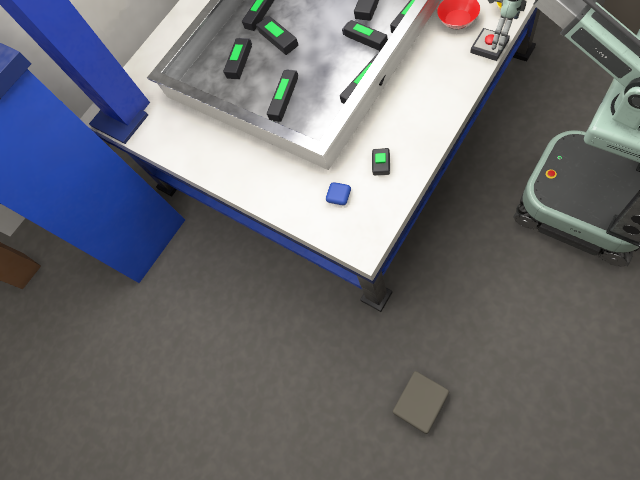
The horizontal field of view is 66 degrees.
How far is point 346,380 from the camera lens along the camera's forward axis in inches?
93.93

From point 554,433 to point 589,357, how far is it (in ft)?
1.238

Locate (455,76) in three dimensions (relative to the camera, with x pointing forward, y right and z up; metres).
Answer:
(2.073, 0.571, 0.688)

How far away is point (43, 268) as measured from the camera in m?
2.982

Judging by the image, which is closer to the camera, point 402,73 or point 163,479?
point 402,73

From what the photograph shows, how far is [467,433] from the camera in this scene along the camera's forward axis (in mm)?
2197

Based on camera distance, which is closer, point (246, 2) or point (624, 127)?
point (624, 127)

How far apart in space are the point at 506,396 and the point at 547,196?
0.933m

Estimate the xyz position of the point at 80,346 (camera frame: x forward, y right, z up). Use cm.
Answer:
(273.2, -132.9, -59.1)

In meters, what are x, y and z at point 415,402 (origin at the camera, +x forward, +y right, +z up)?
(2.232, 0.433, -0.736)

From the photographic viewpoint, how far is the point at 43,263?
117.95 inches

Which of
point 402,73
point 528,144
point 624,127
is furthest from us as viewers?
point 528,144

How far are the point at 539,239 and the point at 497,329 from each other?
515 millimetres

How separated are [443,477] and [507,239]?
1172 millimetres

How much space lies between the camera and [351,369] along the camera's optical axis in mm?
2401

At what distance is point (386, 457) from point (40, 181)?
189.4cm

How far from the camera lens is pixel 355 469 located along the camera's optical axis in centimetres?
222.8

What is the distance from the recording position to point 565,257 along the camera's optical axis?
7.905ft

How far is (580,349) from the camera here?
2.239 m

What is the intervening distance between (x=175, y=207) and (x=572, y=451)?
2.396 m

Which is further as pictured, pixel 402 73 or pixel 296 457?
pixel 296 457

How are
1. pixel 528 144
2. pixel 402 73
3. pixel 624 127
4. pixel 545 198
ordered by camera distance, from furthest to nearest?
pixel 528 144 → pixel 545 198 → pixel 402 73 → pixel 624 127

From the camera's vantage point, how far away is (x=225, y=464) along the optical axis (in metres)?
2.345
